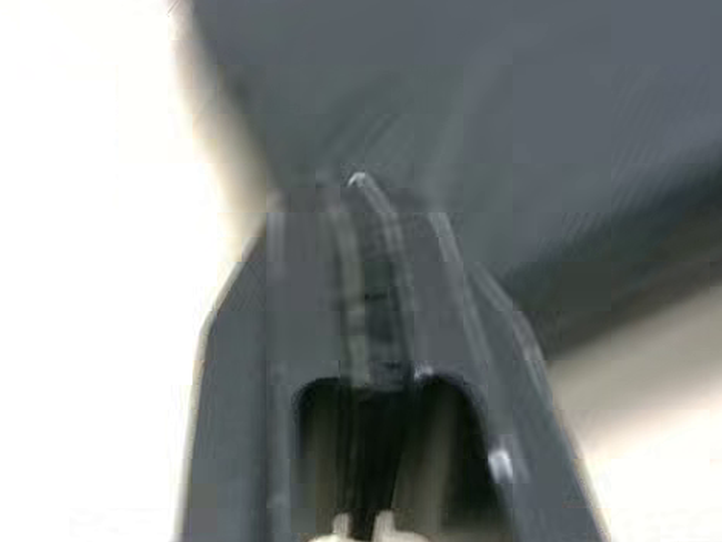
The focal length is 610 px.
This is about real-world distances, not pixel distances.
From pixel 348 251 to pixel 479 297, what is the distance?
0.015m

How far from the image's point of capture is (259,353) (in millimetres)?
59

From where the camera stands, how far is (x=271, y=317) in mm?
61

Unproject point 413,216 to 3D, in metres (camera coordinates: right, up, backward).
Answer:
(0.006, 0.007, -0.073)

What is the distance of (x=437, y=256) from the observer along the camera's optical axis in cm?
6.8

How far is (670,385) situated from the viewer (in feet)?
0.501

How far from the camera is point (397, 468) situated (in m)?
0.063

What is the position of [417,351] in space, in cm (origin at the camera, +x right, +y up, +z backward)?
(0.5, -0.8, -5.9)

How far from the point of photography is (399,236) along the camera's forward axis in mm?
70

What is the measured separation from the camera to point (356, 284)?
65 mm

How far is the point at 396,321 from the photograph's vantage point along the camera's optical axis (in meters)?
0.062

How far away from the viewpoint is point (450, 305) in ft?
0.209

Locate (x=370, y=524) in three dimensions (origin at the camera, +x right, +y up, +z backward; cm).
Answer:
(0.1, -2.7, -6.6)
